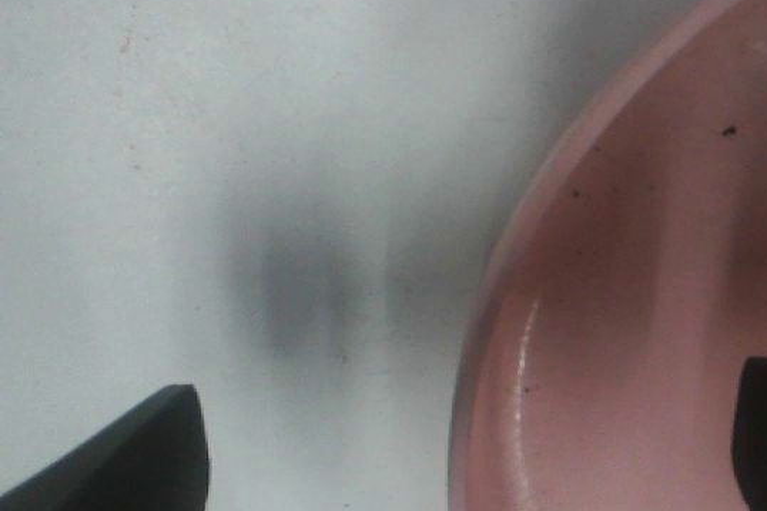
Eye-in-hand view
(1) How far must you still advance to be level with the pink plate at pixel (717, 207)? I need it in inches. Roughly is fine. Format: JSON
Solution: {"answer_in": 1}
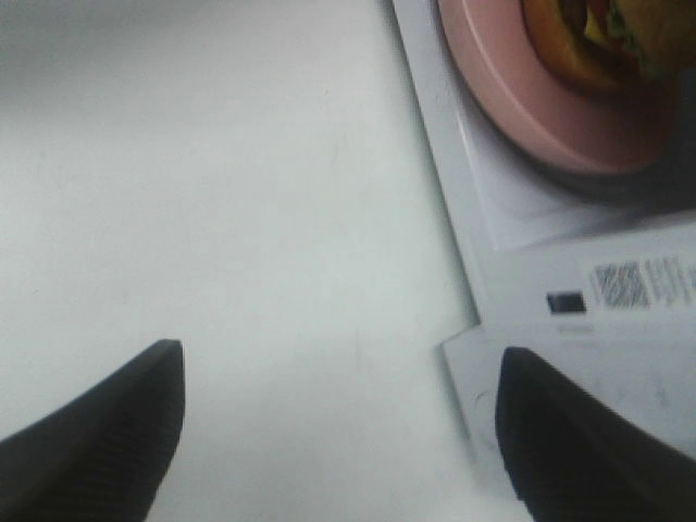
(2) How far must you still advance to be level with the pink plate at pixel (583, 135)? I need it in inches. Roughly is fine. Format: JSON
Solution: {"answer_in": 9}
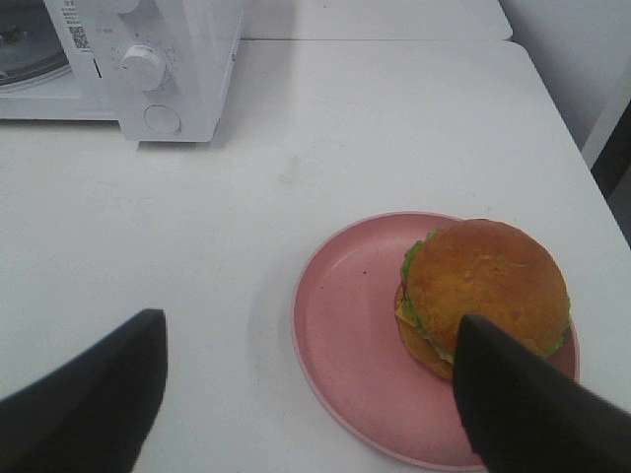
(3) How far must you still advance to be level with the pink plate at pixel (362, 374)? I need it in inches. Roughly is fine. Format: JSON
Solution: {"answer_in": 8}
